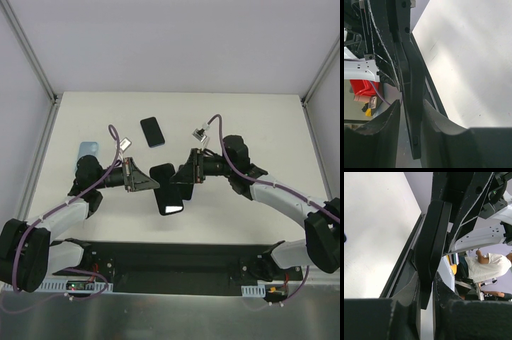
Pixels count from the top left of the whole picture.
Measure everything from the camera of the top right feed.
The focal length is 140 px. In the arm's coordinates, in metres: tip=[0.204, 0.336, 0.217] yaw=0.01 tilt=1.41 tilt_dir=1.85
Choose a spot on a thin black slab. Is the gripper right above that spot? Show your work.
Thin black slab: pixel (414, 105)
Where the gripper would land: (504, 116)
Error right in the picture ≈ 0.022 m (measured parallel to the ground, though from here the point appears left of the landing spot)
Error up in the picture ≈ -0.009 m (measured parallel to the ground, though from here the point appears above the landing spot)
Picture right, in the arm's axes = (cos(yaw), sin(yaw)) = (cos(0.01), sin(0.01)) = (1.000, 0.010)
Picture up, in the arm's axes = (-sin(yaw), cos(yaw)) = (-0.010, 1.000)
Move = error right × picture right + error up × picture up = 0.022 × (1.000, 0.010) + (-0.009) × (-0.010, 1.000) = (0.022, -0.009) m
Goal = tip + move = (0.204, 0.336) + (0.022, -0.009) = (0.226, 0.327) m
Length of the move = √(0.022² + (-0.009)²) = 0.024 m
Lined up (within 0.02 m)? 0.024 ≥ 0.02, so no
